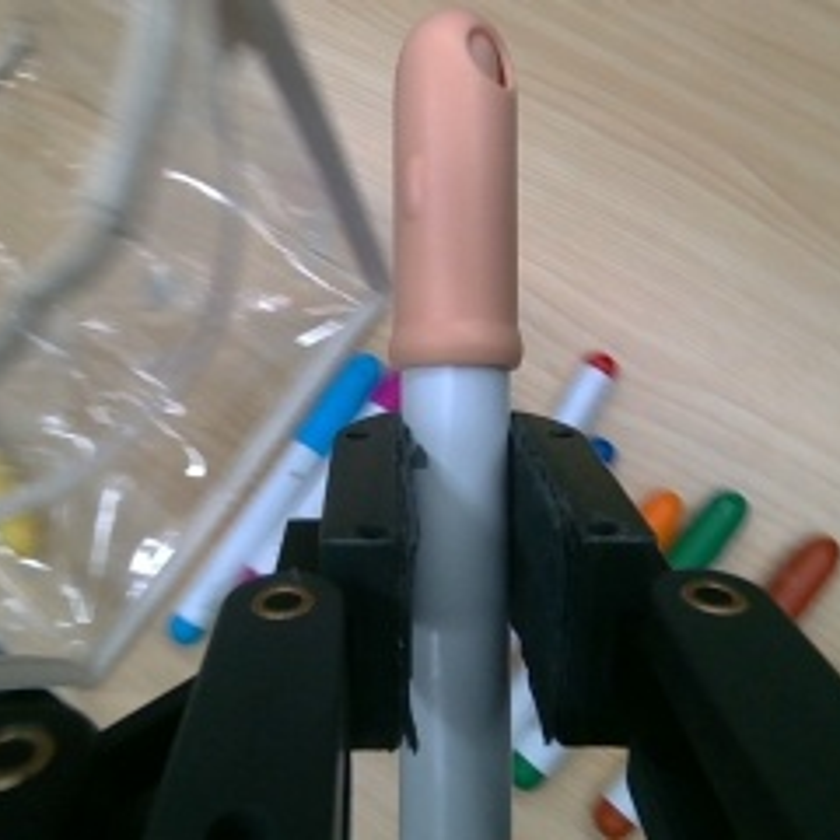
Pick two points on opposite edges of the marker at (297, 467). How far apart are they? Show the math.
Real size ≈ 13.5 cm
Opposite edges: (175, 640), (375, 357)
Size in the image = √((375 − 175)² + (640 − 357)²) = 347 px
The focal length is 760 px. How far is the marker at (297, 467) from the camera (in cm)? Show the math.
Depth = focal length × real size / size in the image = 760 × 13.5 / 347 = 29.6 cm
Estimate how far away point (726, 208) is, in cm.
34.0
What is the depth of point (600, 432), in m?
0.315
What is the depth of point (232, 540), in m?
0.296
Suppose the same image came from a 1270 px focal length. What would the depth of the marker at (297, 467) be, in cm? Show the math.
Depth = focal length × real size / size in the image = 1270 × 13.5 / 347 = 49.4 cm
